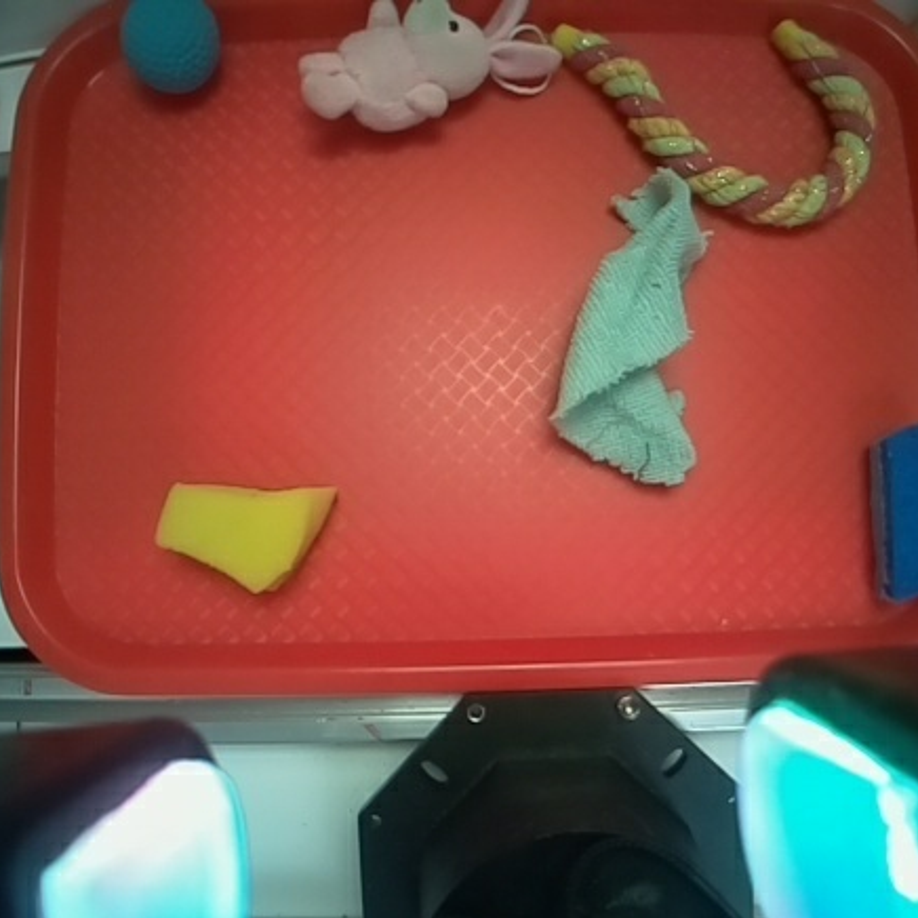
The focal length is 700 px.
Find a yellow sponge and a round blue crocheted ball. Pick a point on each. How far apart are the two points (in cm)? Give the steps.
Yellow sponge: at (247, 531), depth ≈ 25.6 cm
Round blue crocheted ball: at (171, 38), depth ≈ 25.8 cm
Gap across the image ≈ 19.8 cm
Depth gap = 25.8 - 25.6 = 0.2 cm
Total distance = √(gap across the image² + depth gap²) = √(19.8² + 0.2²) = 19.8 cm
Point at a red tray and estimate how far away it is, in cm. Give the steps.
Pixel: (386, 630)
Opposite edges: (497, 91), (497, 687)
Apparent size = 687 - 91 = 596 px
Real size ≈ 24.3 cm
Depth = focal length × real size / apparent size = 700 × 24.3 / 596 = 28.5 cm
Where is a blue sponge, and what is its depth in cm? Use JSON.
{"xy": [912, 510], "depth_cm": 26.4}
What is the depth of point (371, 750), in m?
0.278
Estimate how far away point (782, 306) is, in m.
0.281
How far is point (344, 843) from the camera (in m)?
0.277
